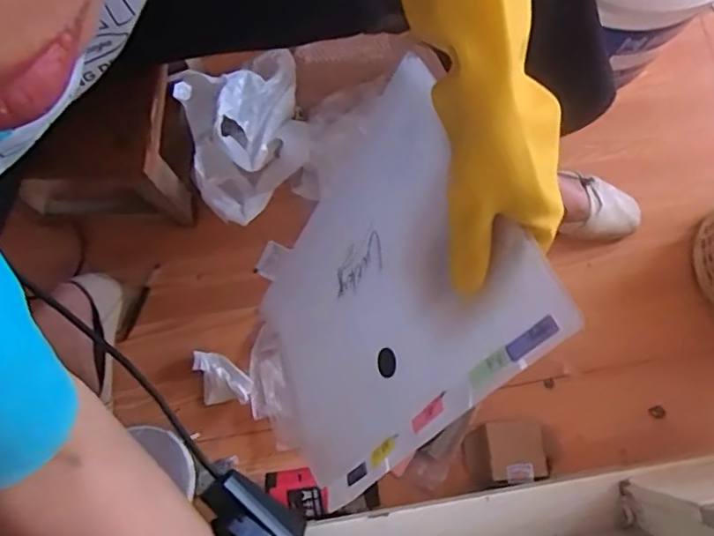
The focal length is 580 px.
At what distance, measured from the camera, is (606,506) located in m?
0.61

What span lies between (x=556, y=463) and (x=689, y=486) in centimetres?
15.5

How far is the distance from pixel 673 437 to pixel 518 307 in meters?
0.51

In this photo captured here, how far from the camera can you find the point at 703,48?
84.5cm

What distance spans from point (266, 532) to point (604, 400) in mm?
525

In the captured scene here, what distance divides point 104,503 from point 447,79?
1.029ft

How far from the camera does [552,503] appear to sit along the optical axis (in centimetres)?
62.6

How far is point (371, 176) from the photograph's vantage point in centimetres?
48.8

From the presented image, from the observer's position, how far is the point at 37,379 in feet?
0.97

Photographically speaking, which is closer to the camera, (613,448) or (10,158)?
(10,158)

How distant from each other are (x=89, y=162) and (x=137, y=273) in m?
0.23

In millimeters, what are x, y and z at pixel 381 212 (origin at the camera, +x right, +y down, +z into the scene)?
(20, -45, 474)

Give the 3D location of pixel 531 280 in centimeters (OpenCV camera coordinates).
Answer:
(10.5, 0.8, 35.2)

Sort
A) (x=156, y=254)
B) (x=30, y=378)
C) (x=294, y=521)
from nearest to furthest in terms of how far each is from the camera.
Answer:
(x=30, y=378) < (x=294, y=521) < (x=156, y=254)

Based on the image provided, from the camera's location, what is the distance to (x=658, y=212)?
809 millimetres

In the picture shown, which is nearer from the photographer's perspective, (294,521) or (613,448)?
(294,521)

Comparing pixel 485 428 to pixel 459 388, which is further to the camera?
pixel 485 428

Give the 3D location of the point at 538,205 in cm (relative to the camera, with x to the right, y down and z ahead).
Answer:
(10.8, -3.7, 34.8)

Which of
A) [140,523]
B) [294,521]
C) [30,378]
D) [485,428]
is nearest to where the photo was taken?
[30,378]

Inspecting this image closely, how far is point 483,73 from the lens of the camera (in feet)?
1.09

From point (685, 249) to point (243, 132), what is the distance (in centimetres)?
60.9

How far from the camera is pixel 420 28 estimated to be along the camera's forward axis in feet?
1.24

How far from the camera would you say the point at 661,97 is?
2.741 feet
